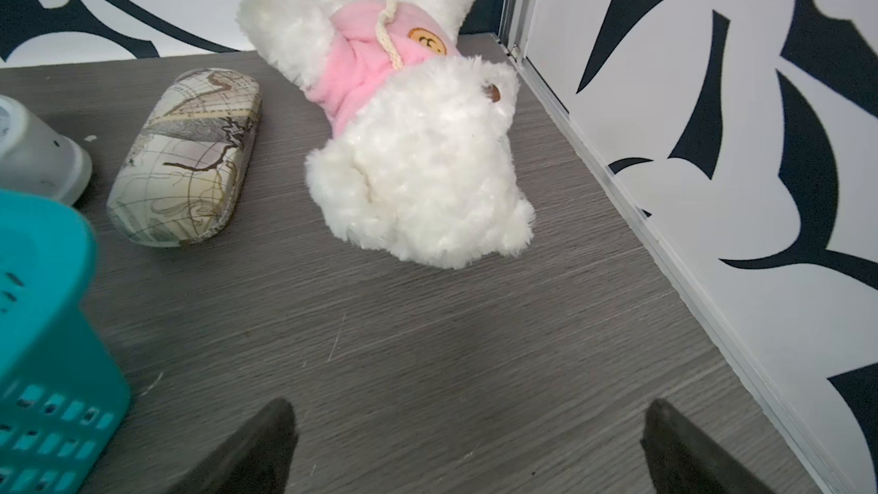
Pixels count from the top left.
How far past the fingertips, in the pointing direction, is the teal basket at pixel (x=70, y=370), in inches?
1.2
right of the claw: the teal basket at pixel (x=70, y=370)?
no
